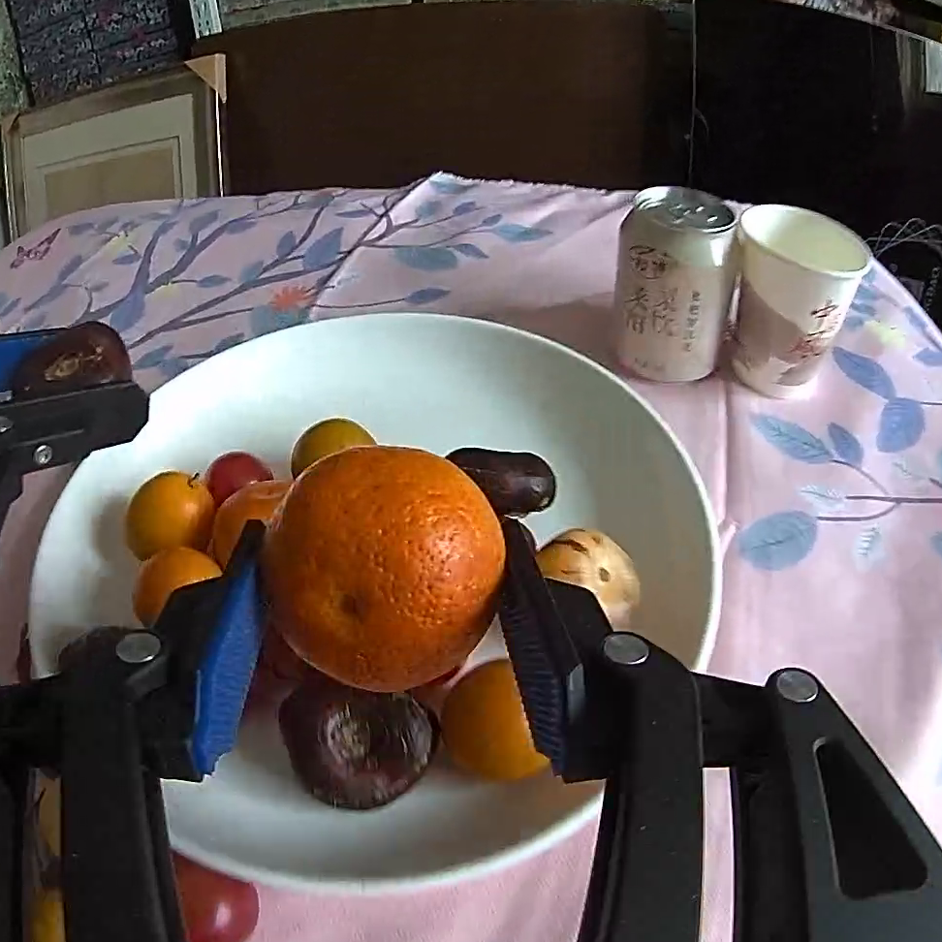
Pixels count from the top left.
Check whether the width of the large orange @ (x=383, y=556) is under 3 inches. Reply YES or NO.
YES
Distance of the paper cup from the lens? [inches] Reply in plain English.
It's about 8.5 inches away.
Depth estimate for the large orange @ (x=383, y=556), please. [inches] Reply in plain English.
That's 3.7 inches.
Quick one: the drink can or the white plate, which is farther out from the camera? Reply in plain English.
The white plate is further away.
